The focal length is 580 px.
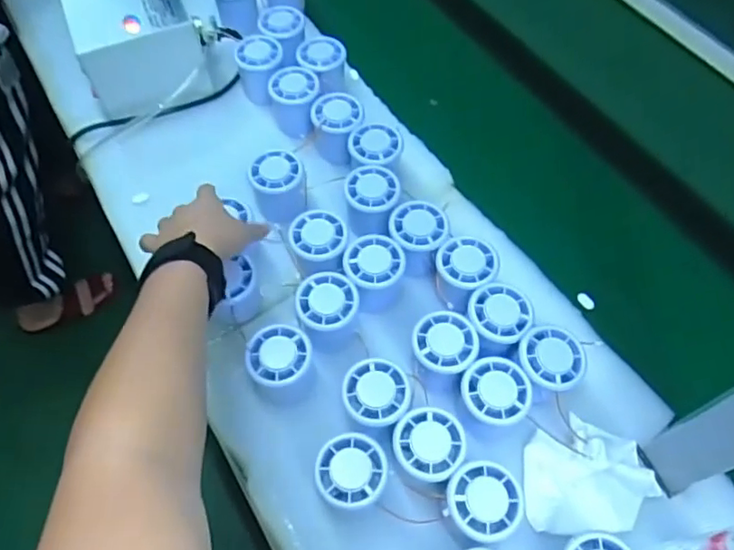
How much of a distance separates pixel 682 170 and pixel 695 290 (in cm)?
37.1

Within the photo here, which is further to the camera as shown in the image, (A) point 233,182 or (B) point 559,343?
(A) point 233,182

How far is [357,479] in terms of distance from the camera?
0.44 meters

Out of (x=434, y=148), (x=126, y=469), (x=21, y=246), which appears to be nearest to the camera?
(x=126, y=469)

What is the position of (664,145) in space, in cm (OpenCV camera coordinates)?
(45.9, -20.0, 89.9)

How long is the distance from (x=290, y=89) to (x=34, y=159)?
641 millimetres

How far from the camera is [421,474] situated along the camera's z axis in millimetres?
444

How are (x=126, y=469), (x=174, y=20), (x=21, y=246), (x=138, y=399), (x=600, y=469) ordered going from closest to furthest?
(x=126, y=469), (x=138, y=399), (x=600, y=469), (x=174, y=20), (x=21, y=246)

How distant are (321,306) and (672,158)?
2.195 feet

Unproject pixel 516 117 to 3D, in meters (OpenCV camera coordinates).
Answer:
(0.185, -0.196, 0.724)

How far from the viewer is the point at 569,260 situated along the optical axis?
68.9cm

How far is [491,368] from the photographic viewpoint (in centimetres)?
48.3

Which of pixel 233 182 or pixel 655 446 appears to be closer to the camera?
pixel 655 446

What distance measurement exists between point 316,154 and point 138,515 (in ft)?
1.54

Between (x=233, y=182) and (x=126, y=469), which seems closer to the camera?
(x=126, y=469)

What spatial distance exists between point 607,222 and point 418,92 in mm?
309

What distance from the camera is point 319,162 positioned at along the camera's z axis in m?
0.65

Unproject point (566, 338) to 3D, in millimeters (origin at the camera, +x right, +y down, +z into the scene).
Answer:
(168, 54, 493)

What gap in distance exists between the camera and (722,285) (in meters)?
0.58

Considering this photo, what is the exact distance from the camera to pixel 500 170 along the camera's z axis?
750mm

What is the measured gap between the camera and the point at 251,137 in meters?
0.69

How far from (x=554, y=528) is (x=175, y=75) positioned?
0.59m

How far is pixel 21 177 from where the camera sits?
1.03 meters
